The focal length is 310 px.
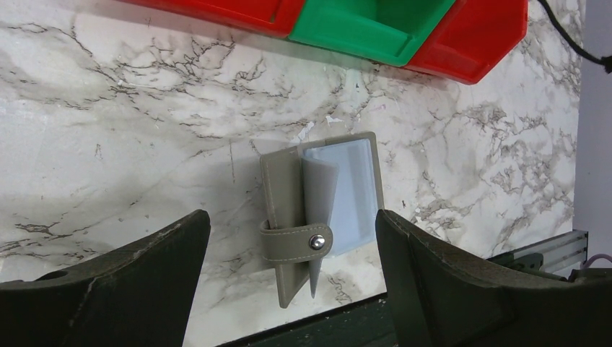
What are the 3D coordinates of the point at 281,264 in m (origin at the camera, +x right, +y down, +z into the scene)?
(-0.016, 0.051, 0.185)

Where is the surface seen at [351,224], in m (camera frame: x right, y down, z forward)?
(0.037, 0.042, 0.275)

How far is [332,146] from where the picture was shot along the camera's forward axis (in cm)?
26.7

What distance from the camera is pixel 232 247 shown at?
235mm

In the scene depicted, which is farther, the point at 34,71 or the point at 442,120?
the point at 442,120

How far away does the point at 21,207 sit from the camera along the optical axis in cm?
16.8

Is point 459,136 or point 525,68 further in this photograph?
point 525,68

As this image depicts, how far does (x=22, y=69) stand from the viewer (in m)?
0.165

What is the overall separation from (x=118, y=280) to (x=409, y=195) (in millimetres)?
311

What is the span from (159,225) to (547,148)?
622 mm

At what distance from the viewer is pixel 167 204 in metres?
0.208

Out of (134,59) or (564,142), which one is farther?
(564,142)

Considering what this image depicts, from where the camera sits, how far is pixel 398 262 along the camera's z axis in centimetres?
11.5

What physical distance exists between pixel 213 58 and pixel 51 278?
181 millimetres

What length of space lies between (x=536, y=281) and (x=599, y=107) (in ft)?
2.531

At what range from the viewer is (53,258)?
177 mm

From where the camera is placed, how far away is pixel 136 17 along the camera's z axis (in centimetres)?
19.1
